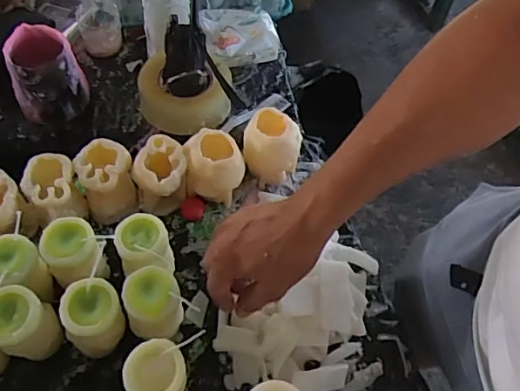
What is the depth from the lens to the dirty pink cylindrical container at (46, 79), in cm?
69.5
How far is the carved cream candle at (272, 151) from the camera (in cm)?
65.8
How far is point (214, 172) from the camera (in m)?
0.594
